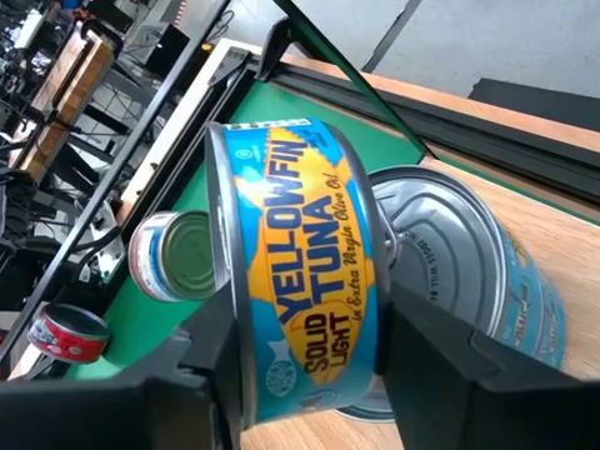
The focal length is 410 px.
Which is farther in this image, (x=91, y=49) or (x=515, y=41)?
(x=91, y=49)

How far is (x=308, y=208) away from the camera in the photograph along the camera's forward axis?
8.6 centimetres

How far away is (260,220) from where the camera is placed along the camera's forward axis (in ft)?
0.276

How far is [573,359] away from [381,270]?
0.109 meters

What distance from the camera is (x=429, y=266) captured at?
13.2 centimetres

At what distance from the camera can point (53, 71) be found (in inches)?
65.89

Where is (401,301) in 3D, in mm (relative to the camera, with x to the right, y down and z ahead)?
(22, 16, 89)

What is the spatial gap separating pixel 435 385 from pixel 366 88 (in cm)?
14.4

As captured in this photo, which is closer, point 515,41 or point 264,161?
point 264,161

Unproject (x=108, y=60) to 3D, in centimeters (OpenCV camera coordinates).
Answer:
(-65.6, -56.2, 135.2)

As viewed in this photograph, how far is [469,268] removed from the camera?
0.126 m

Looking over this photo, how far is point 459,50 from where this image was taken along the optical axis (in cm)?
124.8

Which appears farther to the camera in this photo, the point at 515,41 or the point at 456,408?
the point at 515,41

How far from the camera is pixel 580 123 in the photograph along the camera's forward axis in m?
0.539

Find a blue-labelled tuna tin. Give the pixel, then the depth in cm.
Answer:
[300, 300], 8.3 cm

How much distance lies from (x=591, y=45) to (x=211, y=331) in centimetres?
121.4

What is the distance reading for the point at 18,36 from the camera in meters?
2.018
